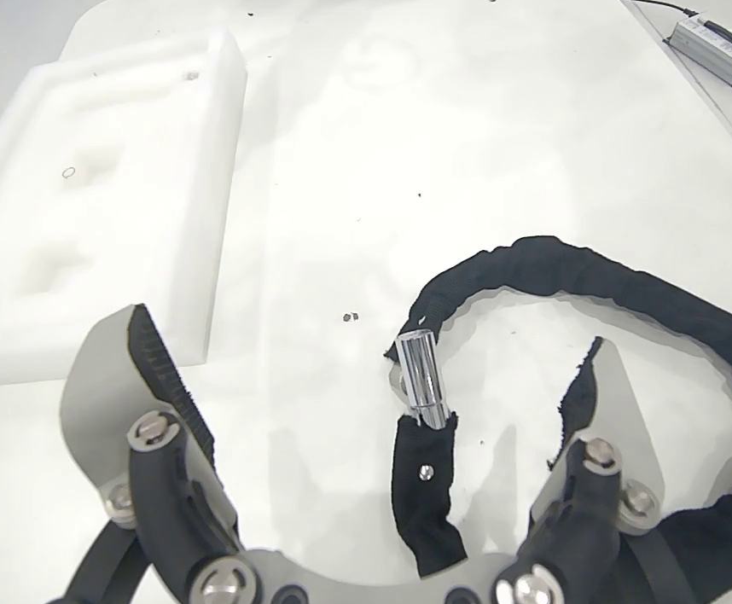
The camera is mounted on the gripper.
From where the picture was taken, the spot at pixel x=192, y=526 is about 7.0 cm away.
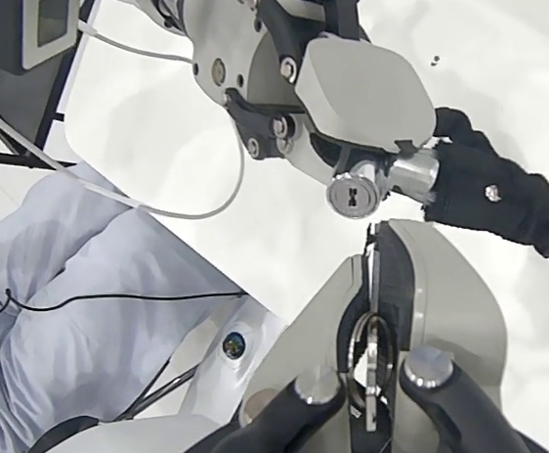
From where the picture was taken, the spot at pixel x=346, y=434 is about 8.4 cm away.
